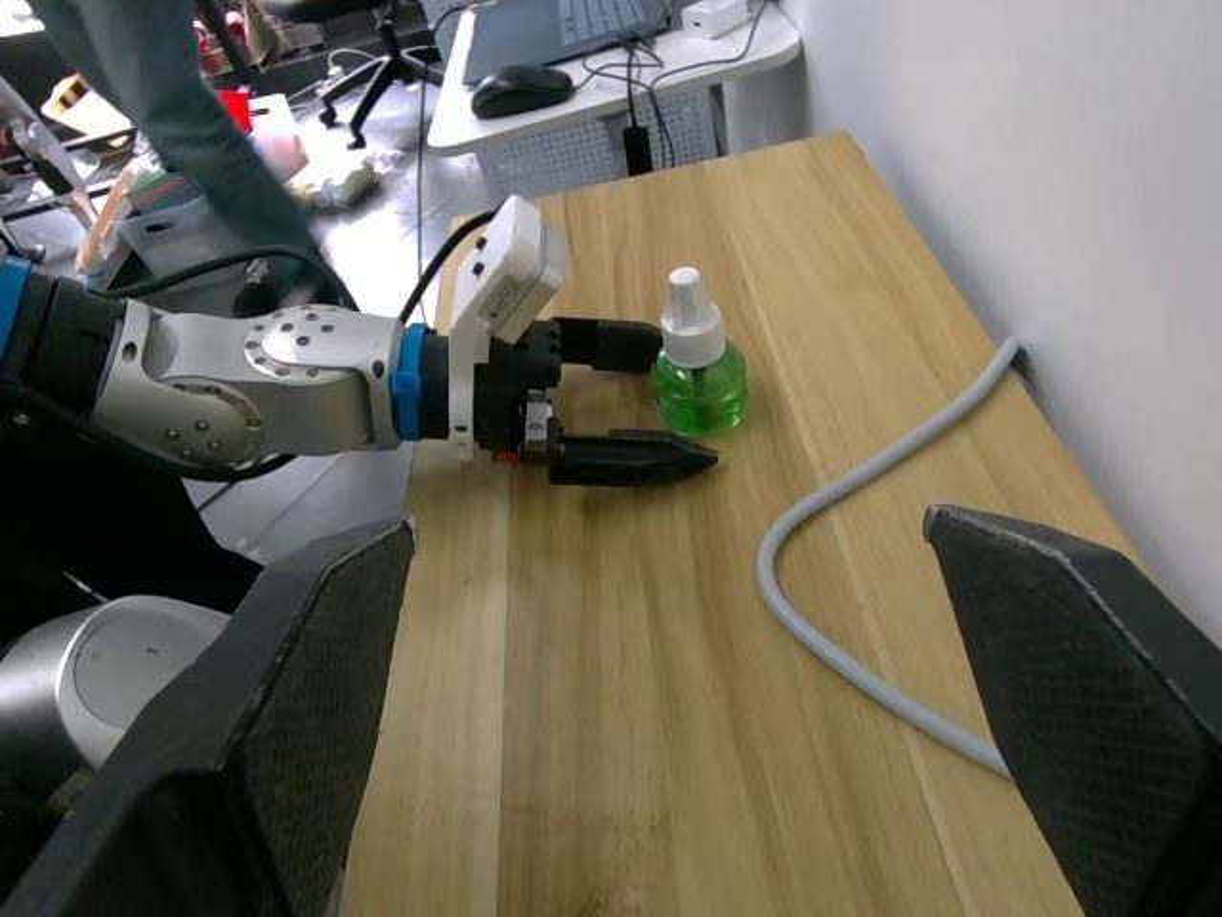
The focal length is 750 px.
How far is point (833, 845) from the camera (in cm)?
23.4
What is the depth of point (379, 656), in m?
0.089
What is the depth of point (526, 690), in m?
0.289
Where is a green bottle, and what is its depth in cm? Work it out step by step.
Location: (701, 367)
Edges: (700, 276), (700, 434)
Apparent size = 434 - 276 = 158 px
Real size ≈ 7.5 cm
Distance = focal length * real size / apparent size = 750 * 7.5 / 158 = 35.6 cm
